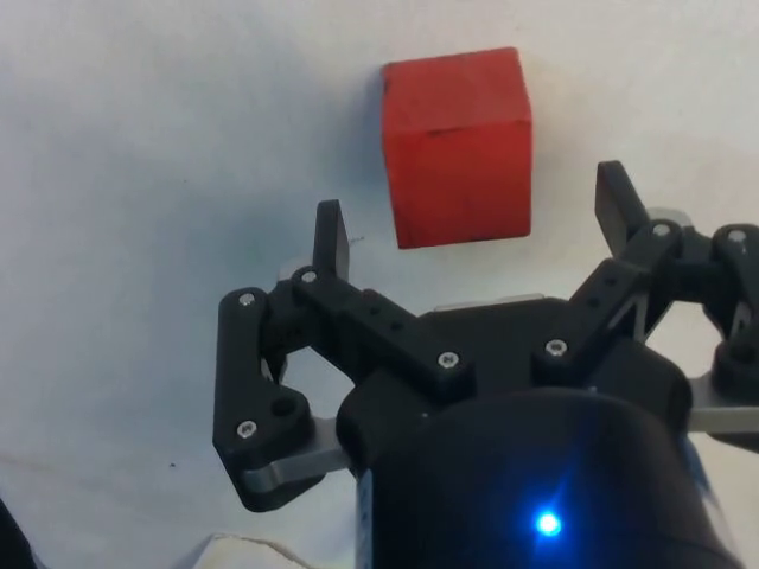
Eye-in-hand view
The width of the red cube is 0.048 metres.
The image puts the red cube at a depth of 0.234 metres.
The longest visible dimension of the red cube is 0.068 metres.
